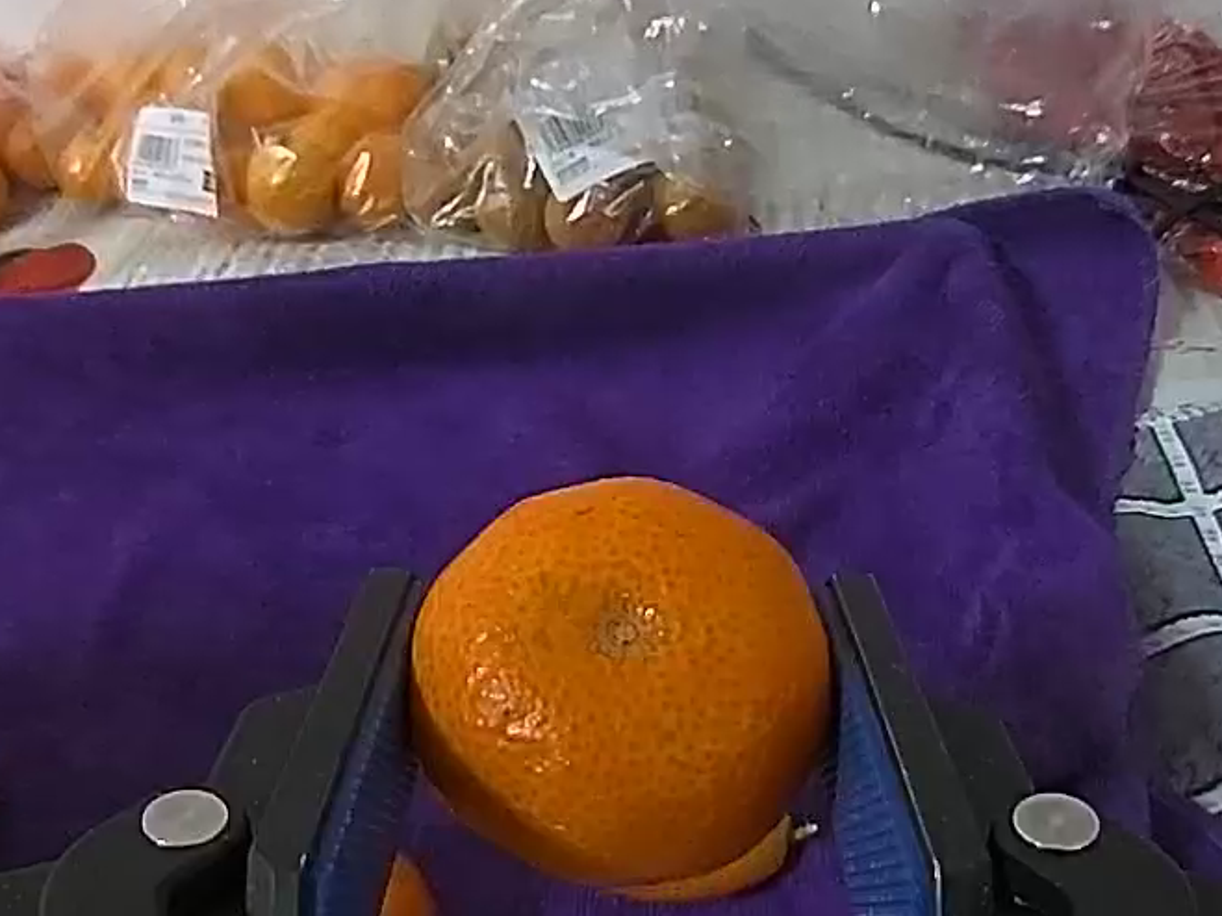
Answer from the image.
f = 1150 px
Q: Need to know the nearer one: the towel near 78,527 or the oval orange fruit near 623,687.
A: the oval orange fruit
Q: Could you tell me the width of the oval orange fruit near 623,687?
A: 3.7 centimetres
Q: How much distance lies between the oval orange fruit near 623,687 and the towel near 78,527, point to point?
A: 24.6 centimetres
